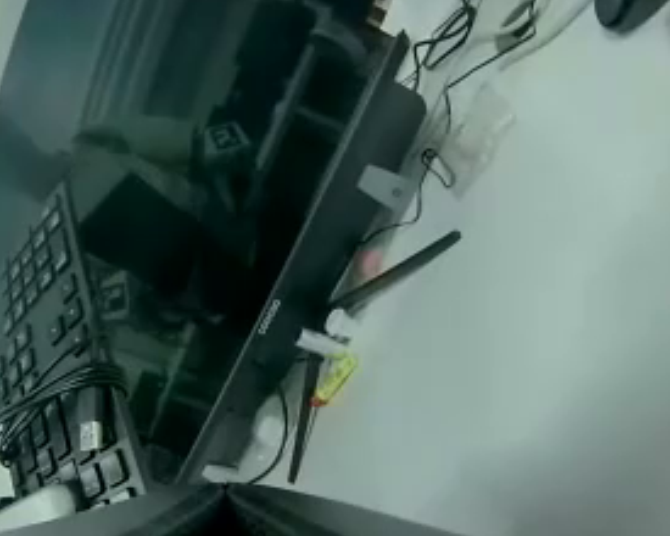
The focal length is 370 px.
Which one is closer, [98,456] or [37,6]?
[98,456]

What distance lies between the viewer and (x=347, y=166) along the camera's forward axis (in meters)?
0.371

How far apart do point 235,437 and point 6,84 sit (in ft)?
1.937

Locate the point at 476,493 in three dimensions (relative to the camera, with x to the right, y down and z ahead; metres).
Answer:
(0.093, 0.133, 0.207)

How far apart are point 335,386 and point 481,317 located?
0.200 metres

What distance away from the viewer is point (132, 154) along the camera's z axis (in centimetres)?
30.9

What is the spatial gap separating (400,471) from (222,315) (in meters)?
0.232

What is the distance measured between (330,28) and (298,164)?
0.439ft

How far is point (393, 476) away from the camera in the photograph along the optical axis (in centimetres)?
27.6

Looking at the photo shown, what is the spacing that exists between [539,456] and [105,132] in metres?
0.416

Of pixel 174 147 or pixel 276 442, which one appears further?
pixel 276 442

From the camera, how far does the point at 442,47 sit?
52.1cm

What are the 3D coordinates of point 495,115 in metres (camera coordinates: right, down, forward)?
(0.158, -0.144, 0.350)

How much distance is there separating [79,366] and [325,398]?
12.15 inches

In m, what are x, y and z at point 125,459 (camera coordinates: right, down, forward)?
(-0.092, 0.089, 0.137)

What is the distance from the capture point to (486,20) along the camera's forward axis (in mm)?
425

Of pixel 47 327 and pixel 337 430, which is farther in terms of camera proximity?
pixel 337 430

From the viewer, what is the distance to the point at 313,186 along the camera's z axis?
0.364 meters

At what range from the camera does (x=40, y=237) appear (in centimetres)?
20.8

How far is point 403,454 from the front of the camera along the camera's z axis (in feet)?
0.920

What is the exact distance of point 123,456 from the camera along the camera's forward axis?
0.137 metres

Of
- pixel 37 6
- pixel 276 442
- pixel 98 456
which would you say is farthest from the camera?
pixel 276 442

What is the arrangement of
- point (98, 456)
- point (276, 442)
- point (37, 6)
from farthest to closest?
1. point (276, 442)
2. point (37, 6)
3. point (98, 456)
